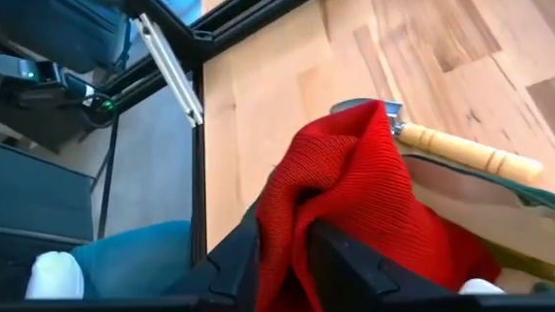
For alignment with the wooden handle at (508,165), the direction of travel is right.
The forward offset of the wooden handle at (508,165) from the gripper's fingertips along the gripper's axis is 10.8 cm.
